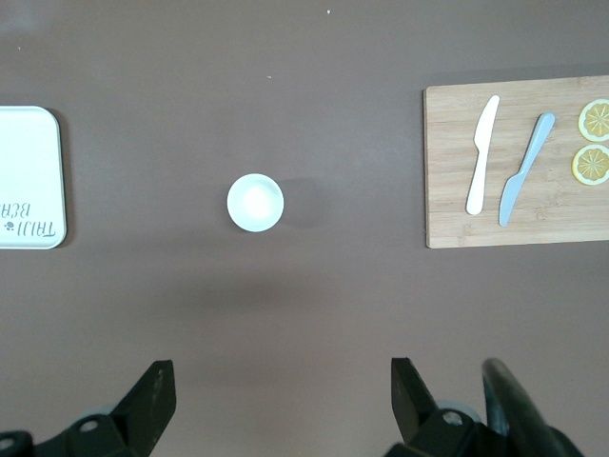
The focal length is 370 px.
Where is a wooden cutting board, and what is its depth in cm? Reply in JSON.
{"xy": [557, 209], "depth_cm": 55.0}
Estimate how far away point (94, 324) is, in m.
0.602
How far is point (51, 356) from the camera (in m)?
0.611
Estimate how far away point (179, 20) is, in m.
0.544
